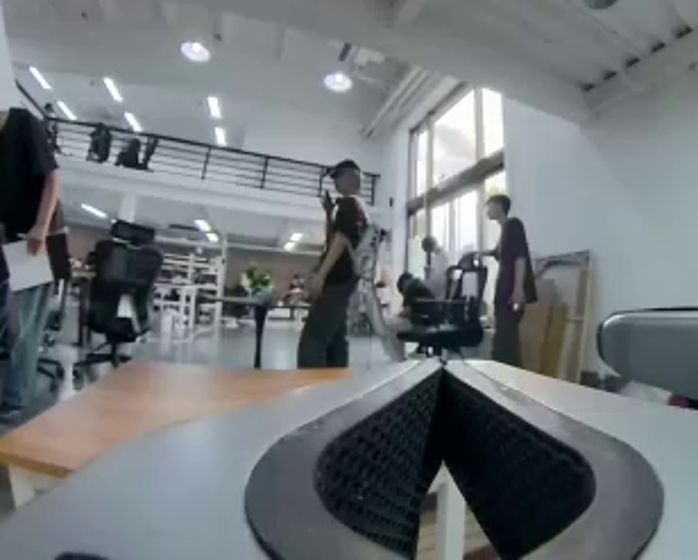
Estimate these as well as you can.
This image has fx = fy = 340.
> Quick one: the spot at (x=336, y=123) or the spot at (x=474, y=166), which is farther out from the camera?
the spot at (x=336, y=123)
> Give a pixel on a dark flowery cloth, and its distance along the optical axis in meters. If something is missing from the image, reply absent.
absent
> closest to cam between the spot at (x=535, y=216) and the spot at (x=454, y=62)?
the spot at (x=454, y=62)
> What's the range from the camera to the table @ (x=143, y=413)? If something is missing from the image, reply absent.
0.91 metres
